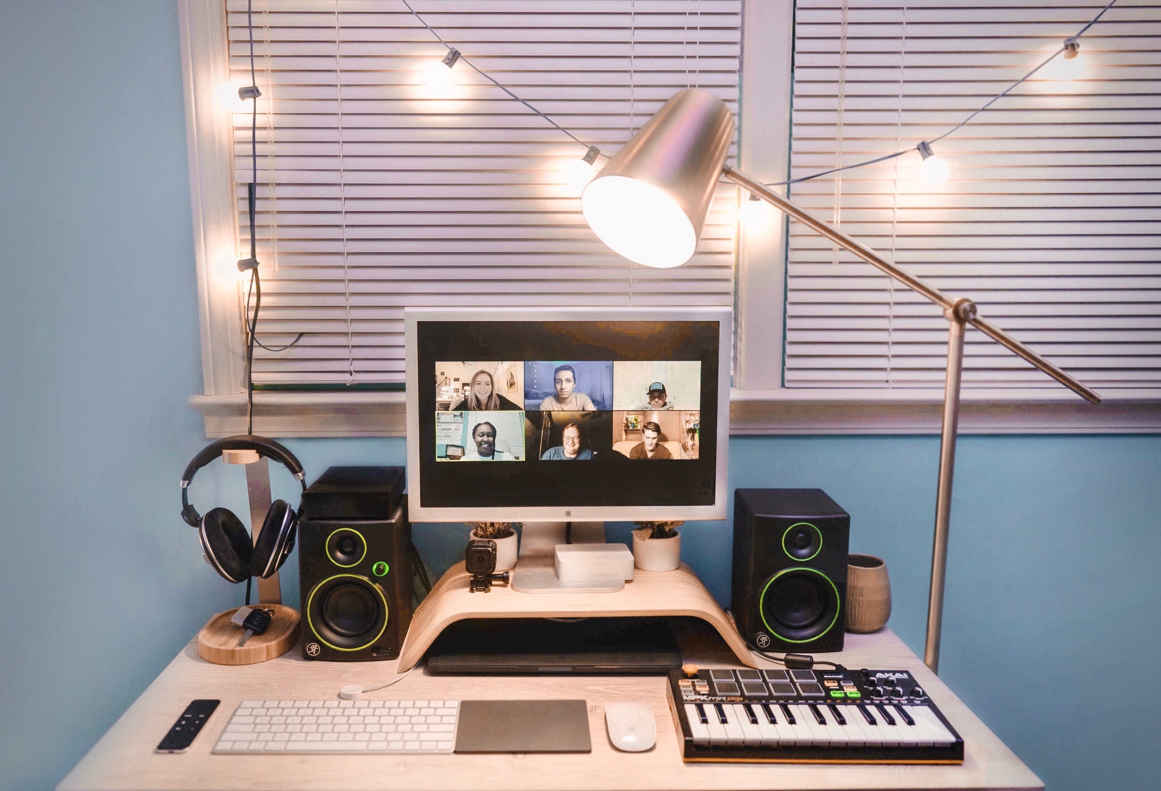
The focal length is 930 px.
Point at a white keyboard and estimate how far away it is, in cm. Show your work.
Pixel: (341, 726)
Edge pixels: (223, 731), (458, 721)
Size in the image = sqrt((458 - 223)**2 + (731 - 721)**2) = 235 px
Real size ~ 27.0 cm
Depth = focal length * real size / size in the image = 930 * 27.0 / 235 = 106.9 cm
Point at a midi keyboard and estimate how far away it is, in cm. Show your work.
Pixel: (811, 717)
Edge pixels: (673, 710), (957, 733)
Size in the image = sqrt((957 - 673)**2 + (733 - 710)**2) = 285 px
Real size ~ 32.2 cm
Depth = focal length * real size / size in the image = 930 * 32.2 / 285 = 105.1 cm
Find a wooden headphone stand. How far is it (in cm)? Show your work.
Pixel: (267, 588)
Edge pixels: (248, 662), (256, 451)
Size in the image = sqrt((256 - 248)**2 + (662 - 451)**2) = 211 px
Real size ~ 28.6 cm
Depth = focal length * real size / size in the image = 930 * 28.6 / 211 = 126.1 cm
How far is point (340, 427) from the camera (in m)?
1.41
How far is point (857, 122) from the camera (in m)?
1.39
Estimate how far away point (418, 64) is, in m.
1.36
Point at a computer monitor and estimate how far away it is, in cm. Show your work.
Pixel: (567, 412)
Edge pixels: (409, 417), (727, 410)
Size in the image = sqrt((727 - 409)**2 + (417 - 410)**2) = 318 px
Real size ~ 42.3 cm
Depth = focal length * real size / size in the image = 930 * 42.3 / 318 = 123.7 cm
